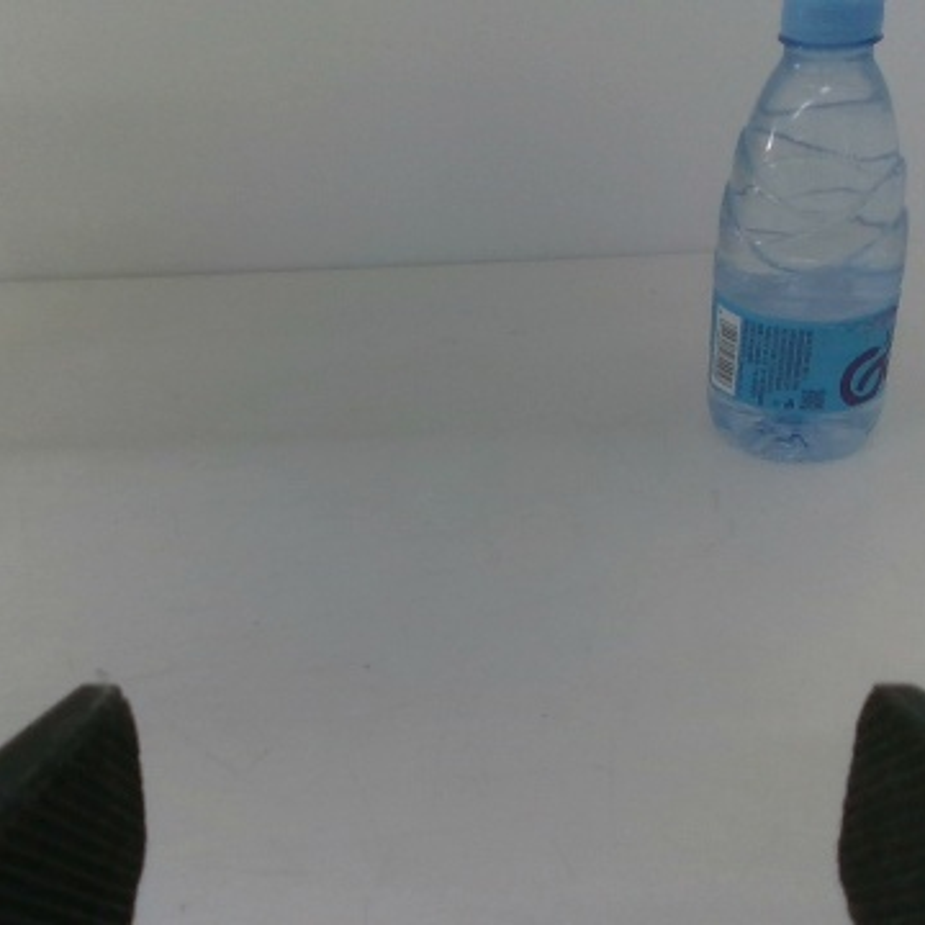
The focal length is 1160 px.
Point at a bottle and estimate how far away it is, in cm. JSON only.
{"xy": [810, 222], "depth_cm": 39.4}
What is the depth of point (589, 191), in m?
0.607
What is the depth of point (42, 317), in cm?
61.0
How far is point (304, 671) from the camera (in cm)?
35.8
